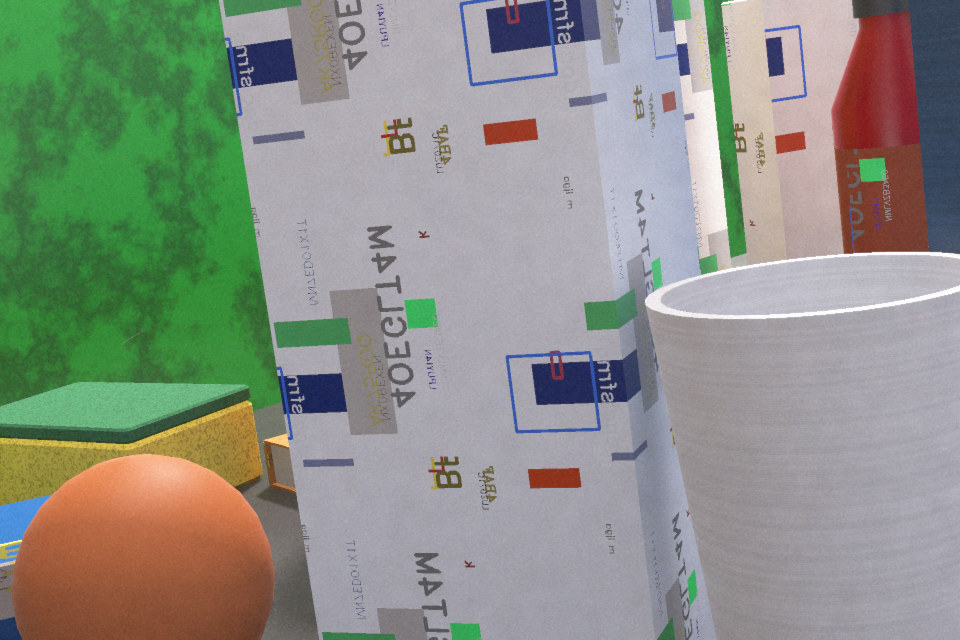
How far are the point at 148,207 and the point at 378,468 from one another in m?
0.777

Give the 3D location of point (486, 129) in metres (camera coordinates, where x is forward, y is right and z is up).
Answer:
(0.301, 0.001, 0.038)

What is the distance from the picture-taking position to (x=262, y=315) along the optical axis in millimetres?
1140

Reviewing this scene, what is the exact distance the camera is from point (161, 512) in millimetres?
369

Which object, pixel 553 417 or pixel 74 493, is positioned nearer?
pixel 553 417

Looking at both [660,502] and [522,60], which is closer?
[522,60]

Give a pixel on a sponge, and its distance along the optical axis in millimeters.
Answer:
(123, 427), 561 millimeters

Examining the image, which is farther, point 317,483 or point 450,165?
point 317,483

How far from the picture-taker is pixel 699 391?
27.5 centimetres

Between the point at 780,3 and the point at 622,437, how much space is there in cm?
46.9

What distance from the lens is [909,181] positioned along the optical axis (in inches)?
24.62

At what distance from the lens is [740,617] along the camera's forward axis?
11.20 inches

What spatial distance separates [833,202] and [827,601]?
1.640 feet

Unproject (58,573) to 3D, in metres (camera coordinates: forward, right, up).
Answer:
(0.364, -0.102, -0.061)

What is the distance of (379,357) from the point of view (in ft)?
1.052

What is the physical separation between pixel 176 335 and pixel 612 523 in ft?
2.672

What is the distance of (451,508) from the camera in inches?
12.66

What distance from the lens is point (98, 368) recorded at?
3.407ft
